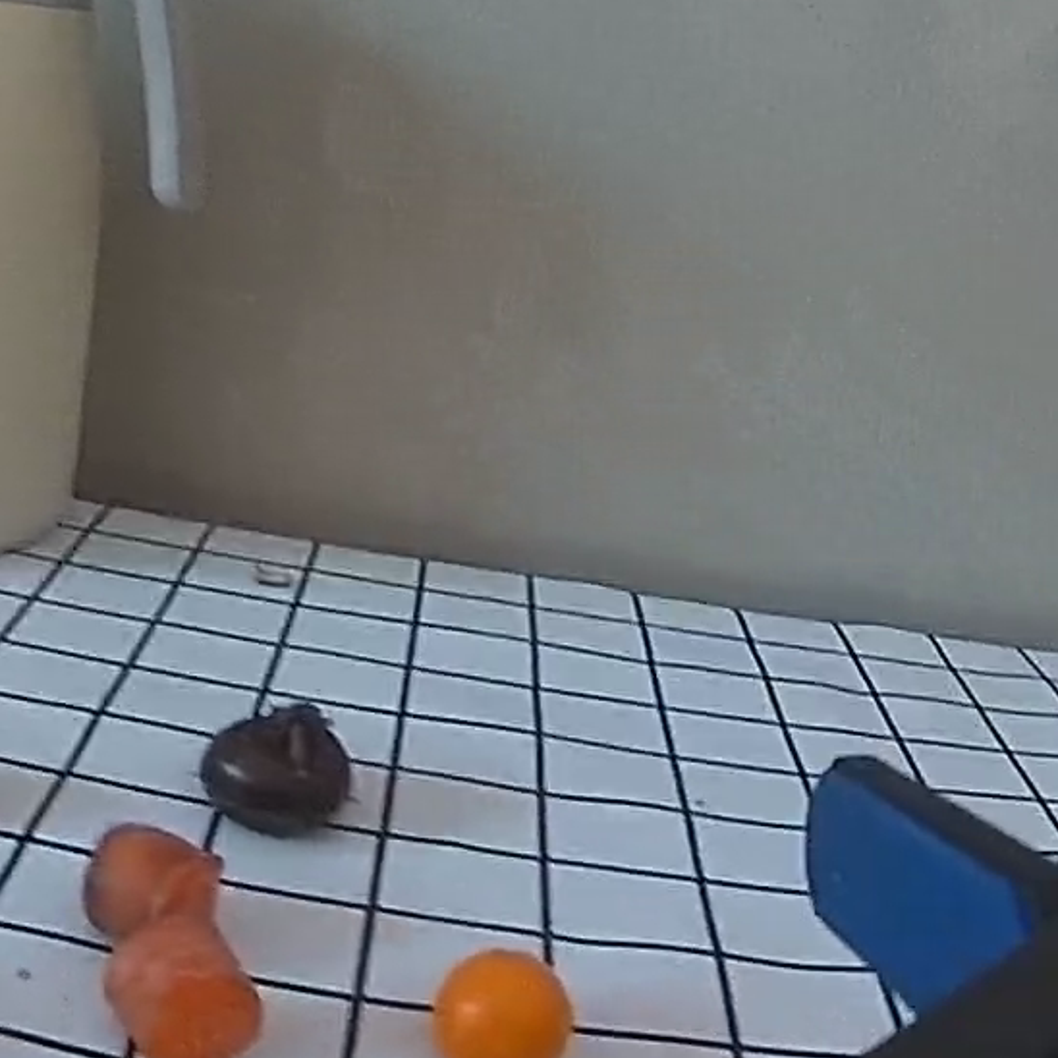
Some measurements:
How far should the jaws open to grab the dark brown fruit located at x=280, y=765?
4.0 centimeters
